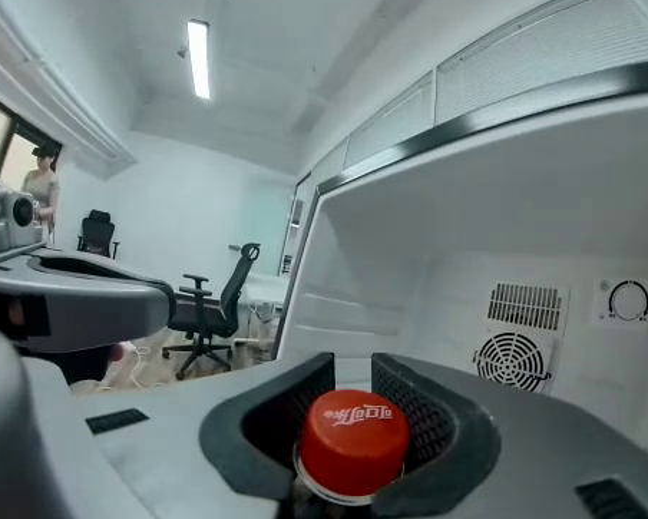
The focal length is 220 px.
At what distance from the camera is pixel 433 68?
36.80 inches

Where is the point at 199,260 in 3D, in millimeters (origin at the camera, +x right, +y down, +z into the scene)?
(-2032, 33, 3391)

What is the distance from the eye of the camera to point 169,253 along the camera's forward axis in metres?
3.22

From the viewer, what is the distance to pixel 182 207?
325.1cm

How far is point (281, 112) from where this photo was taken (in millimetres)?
3310

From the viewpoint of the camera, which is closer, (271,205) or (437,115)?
(437,115)

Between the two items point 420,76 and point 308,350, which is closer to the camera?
point 308,350

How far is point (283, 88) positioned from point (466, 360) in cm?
374.1

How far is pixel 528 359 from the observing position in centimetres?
18.0

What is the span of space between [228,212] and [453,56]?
3602 mm

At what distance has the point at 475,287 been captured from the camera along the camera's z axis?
26.7 centimetres

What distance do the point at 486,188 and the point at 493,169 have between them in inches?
0.91

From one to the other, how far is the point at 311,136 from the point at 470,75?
3.09m

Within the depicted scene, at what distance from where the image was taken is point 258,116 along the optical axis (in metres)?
3.54

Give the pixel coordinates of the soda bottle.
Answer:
(356, 433)

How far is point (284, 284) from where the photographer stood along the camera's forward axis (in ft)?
6.49

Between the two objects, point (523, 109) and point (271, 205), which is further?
point (271, 205)

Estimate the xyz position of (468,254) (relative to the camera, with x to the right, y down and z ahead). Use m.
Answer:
(0.214, -0.005, 0.280)
